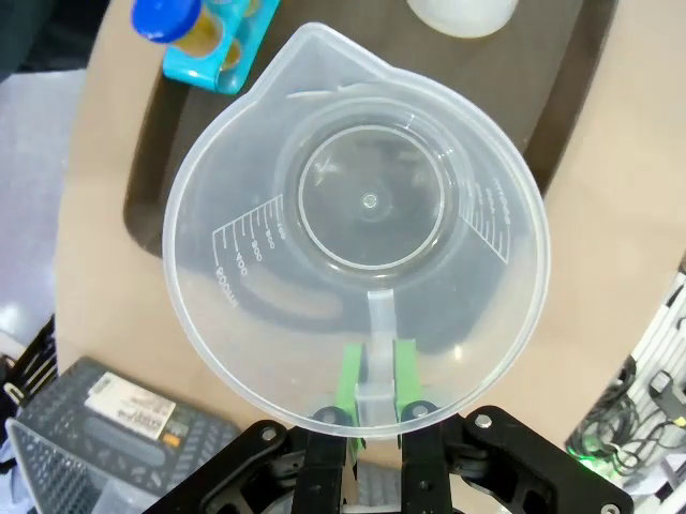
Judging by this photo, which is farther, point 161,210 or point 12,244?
point 12,244

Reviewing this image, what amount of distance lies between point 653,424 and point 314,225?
0.795 metres

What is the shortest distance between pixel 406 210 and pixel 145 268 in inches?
9.63

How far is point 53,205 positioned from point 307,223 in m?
1.549

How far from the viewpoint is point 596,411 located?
512 millimetres

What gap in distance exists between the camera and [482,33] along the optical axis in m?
0.231

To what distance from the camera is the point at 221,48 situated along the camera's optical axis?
19.6 cm

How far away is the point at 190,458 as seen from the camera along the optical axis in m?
0.300

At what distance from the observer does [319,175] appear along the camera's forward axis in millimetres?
176

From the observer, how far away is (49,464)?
30.9 centimetres

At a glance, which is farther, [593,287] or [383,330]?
[593,287]

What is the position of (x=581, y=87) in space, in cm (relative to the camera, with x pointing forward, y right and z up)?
(22.7, 17.2, 12.8)

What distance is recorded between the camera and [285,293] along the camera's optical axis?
0.490 ft

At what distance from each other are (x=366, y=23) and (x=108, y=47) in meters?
0.208

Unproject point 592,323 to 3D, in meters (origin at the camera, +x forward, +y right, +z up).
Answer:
(0.329, 0.244, -0.060)

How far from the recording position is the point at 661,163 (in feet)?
0.884
